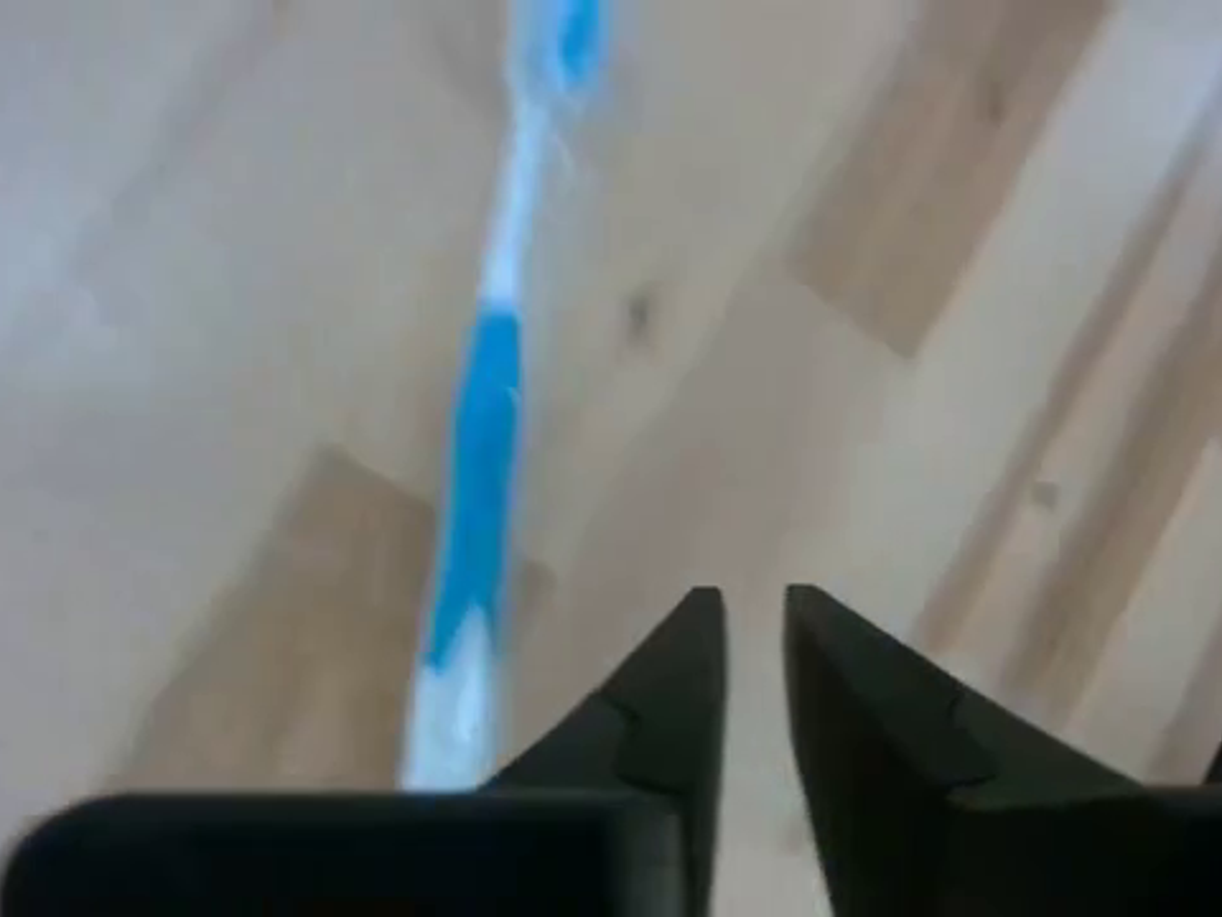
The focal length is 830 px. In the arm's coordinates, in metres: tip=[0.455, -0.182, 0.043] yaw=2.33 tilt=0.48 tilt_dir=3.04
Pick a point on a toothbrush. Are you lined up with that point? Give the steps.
Toothbrush: pixel (456, 722)
Spot straight below the gripper: (641, 558)
Error right in the picture ≈ -0.035 m
Error up in the picture ≈ -0.028 m
Picture right, in the arm's axes = (cos(yaw), sin(yaw)) = (cos(2.33), sin(2.33)) = (-0.688, 0.725)
Picture up, in the arm's axes = (-sin(yaw), cos(yaw)) = (-0.725, -0.688)
Move = error right × picture right + error up × picture up = -0.035 × (-0.688, 0.725) + (-0.028) × (-0.725, -0.688) = (0.044, -0.006) m
Goal = tip + move = (0.455, -0.182) + (0.044, -0.006) = (0.499, -0.188) m
Length of the move = √(0.044² + (-0.006)²) = 0.044 m
Lined up (within 0.02 m)? 0.044 ≥ 0.02, so no
